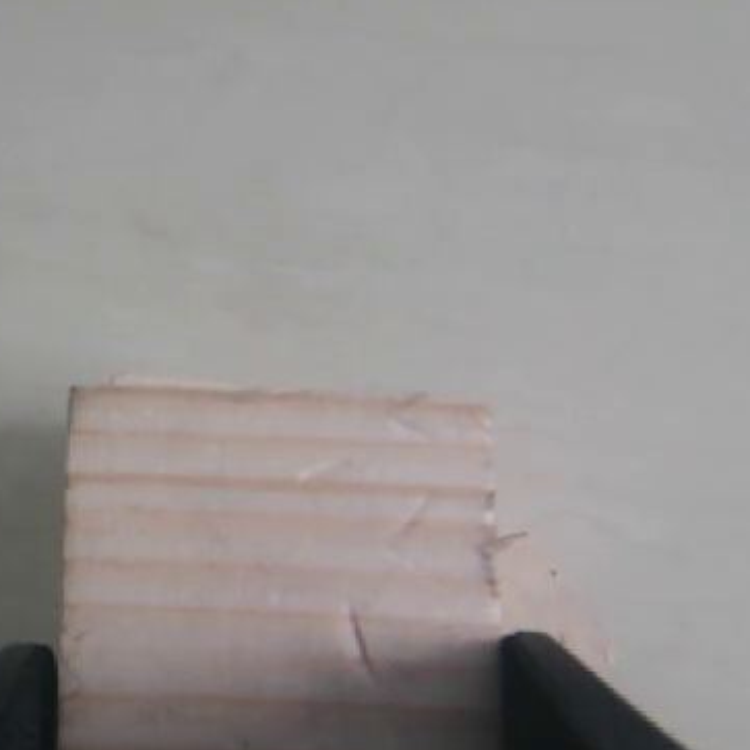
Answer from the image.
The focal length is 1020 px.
How distant is the small pale wood cube at (282,629) from the gripper fingertips? I need it in centimeters. Round it. Return JSON.
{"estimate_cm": 2}
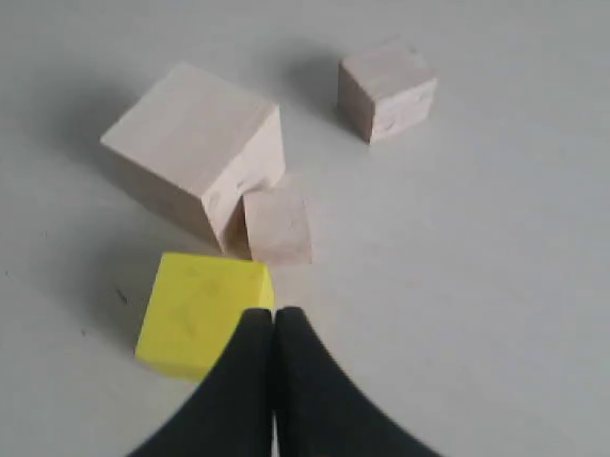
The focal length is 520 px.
How distant is the large pale wood cube at (198,142) from the gripper fingertips? I need it in centimeters. Round it. Return JSON.
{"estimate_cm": 21}
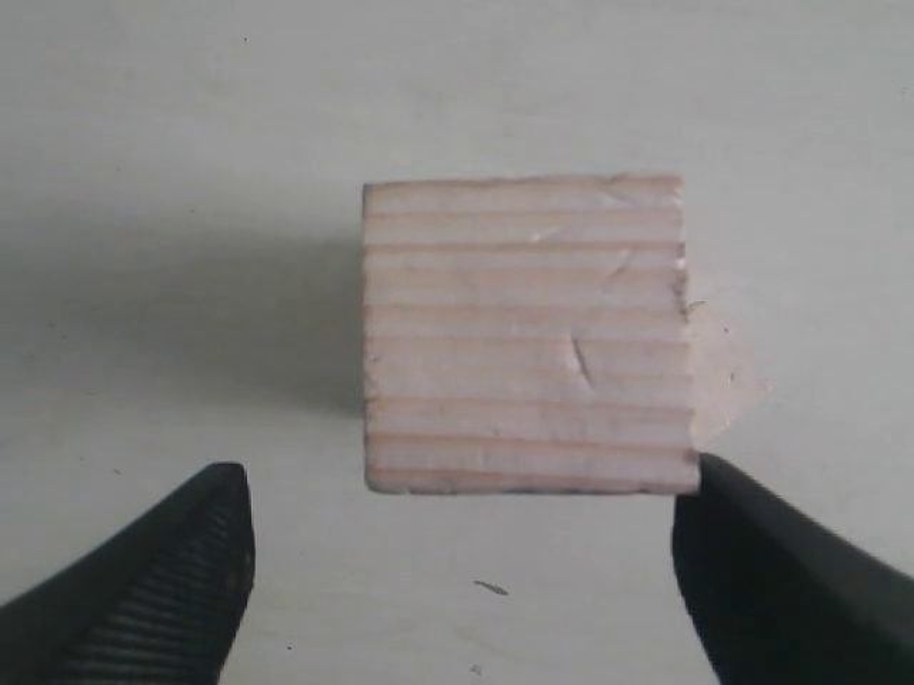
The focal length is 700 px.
How distant is the small pale wood cube at (529,343) from the gripper fingertips? I need it in centimeters. Round it. Return JSON.
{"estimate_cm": 4}
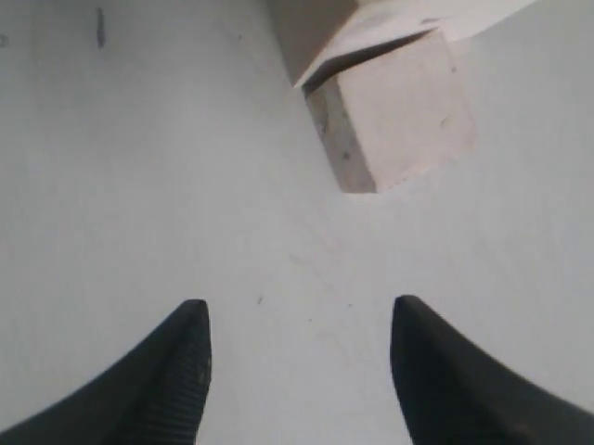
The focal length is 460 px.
How distant is the large pale wood cube at (318,31) from the gripper fingertips? I need it in centimeters. Round it. Return JSON.
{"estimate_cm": 8}
